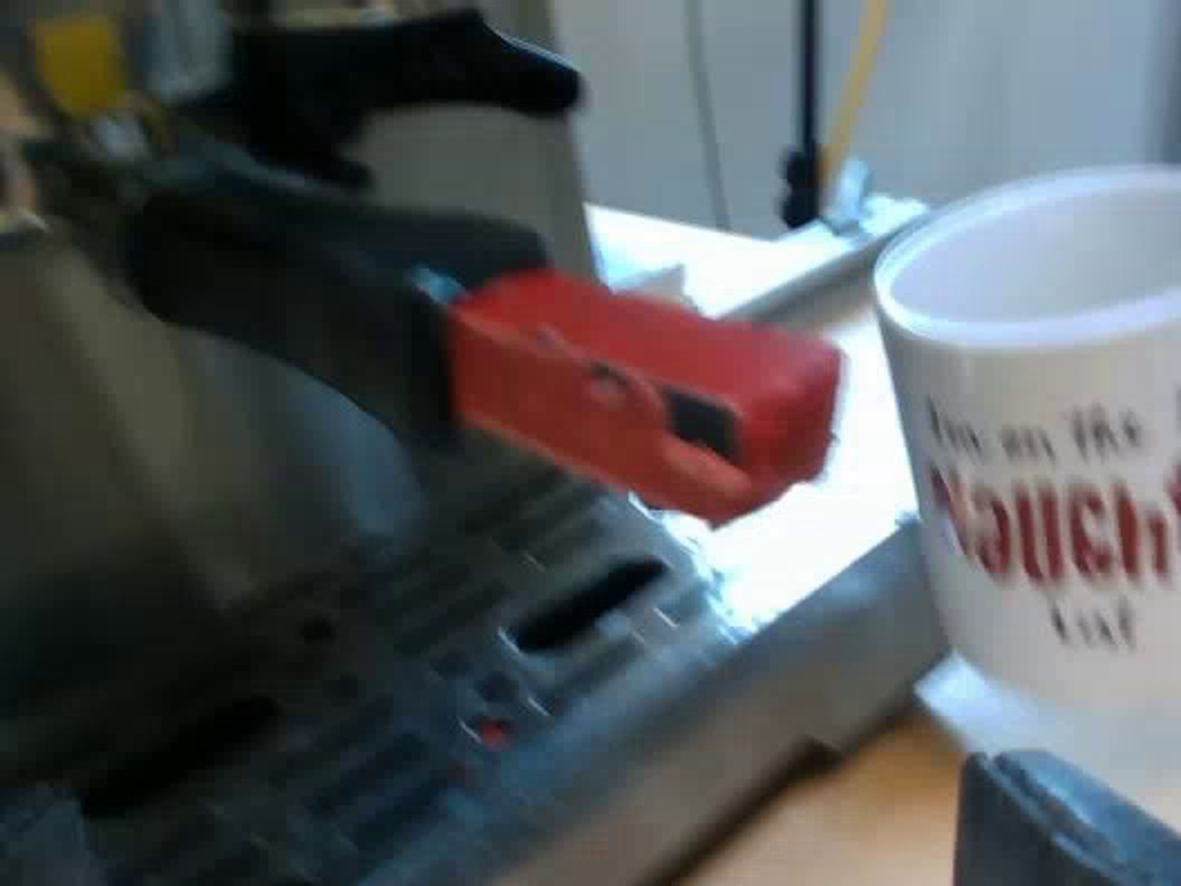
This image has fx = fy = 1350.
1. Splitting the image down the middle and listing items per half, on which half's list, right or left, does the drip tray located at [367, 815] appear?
left
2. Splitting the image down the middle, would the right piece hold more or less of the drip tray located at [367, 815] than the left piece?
less
